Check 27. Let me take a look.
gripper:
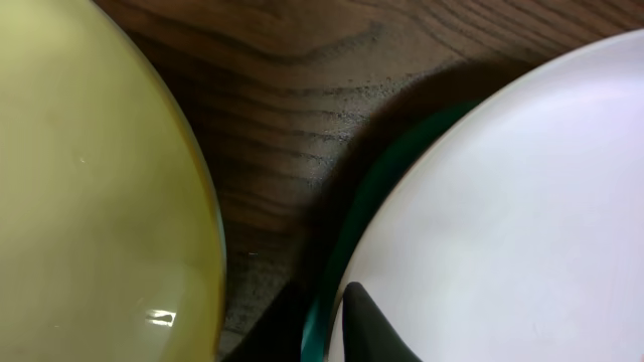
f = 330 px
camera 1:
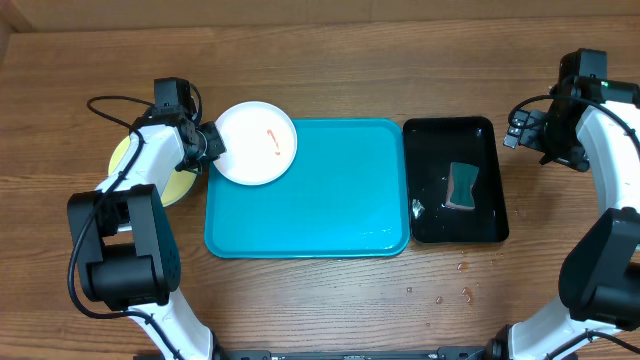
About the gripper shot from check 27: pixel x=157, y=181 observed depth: 104 mm
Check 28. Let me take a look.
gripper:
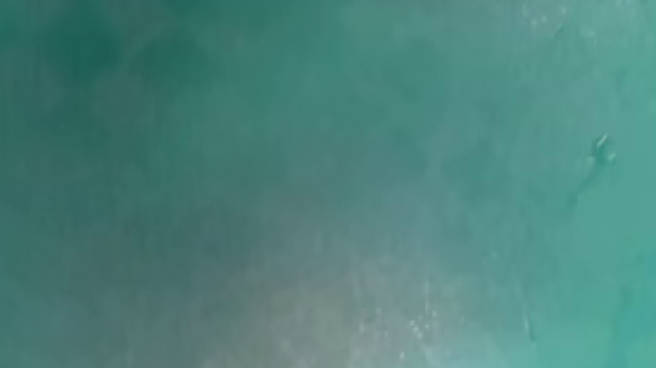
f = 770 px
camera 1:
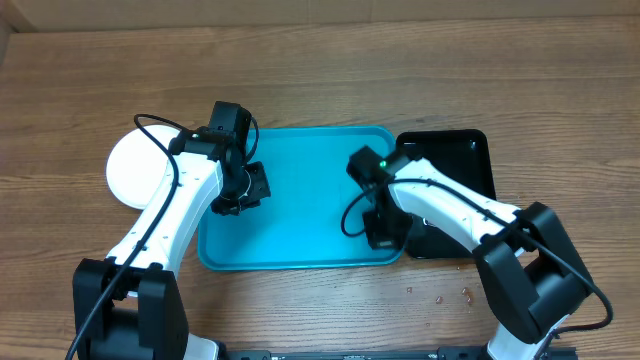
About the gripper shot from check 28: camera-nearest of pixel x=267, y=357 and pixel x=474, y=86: pixel x=474, y=86
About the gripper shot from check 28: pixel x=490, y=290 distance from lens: 174 mm
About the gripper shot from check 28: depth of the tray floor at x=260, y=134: 162 mm
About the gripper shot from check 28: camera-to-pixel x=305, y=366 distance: 182 mm
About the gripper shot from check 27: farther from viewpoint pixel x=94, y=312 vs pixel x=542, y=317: pixel x=542, y=317
